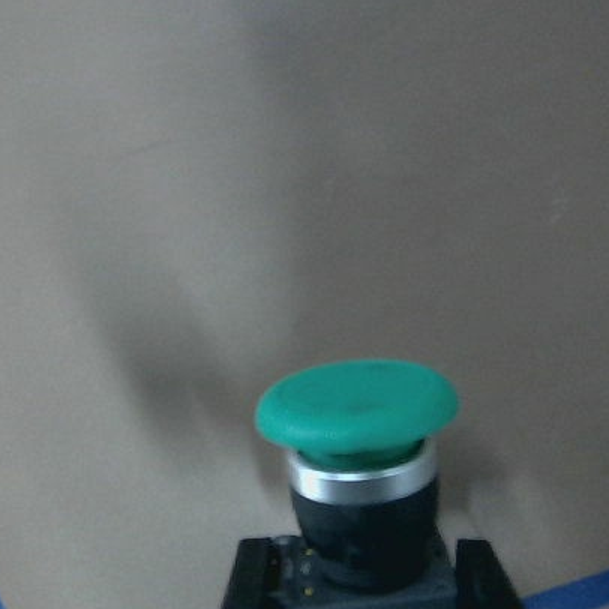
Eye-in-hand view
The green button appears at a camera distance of 0.14m.
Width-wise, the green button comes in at 0.04m.
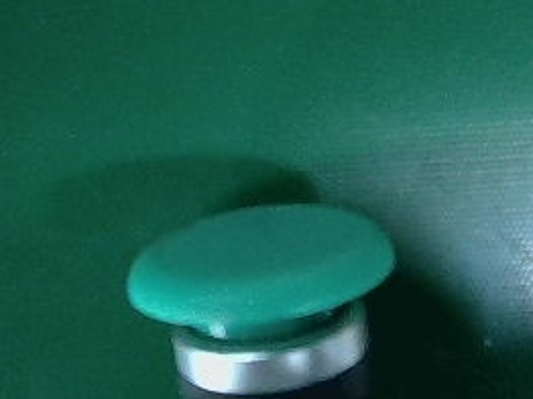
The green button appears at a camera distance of 0.14m.
